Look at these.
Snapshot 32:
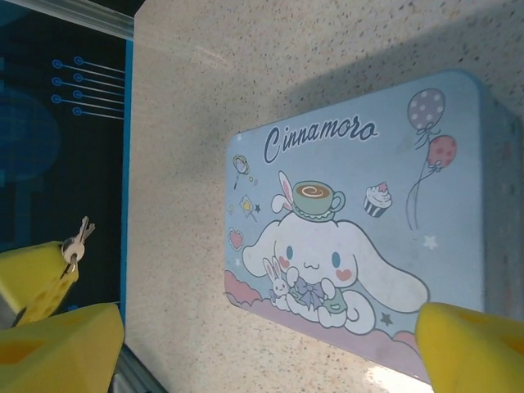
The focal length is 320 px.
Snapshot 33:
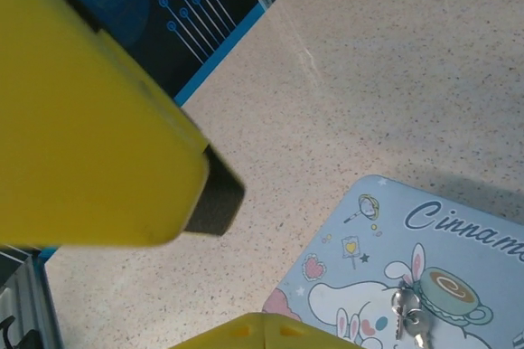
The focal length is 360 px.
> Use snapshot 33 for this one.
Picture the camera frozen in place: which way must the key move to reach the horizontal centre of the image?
Left
